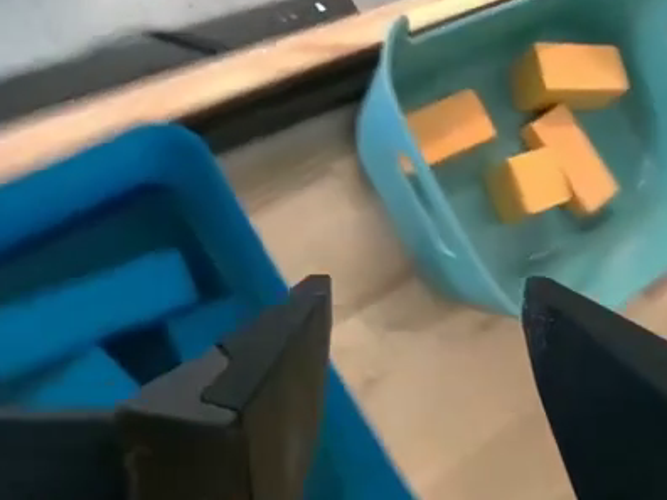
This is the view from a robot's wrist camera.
Question: From where the fingers are now, what move reaches the blue block at (31,330)? Give all three directions.
Answer: Roughly 14.2 centimeters to the left, 5.5 centimeters down and 7.5 centimeters forward.

Question: how far is the orange block at (528,186) in front of gripper along the direction its pointing
Answer: Looks like 16.9 centimeters.

Question: Left or right: where is the orange block at (528,186) relative to the jaws?
Answer: right

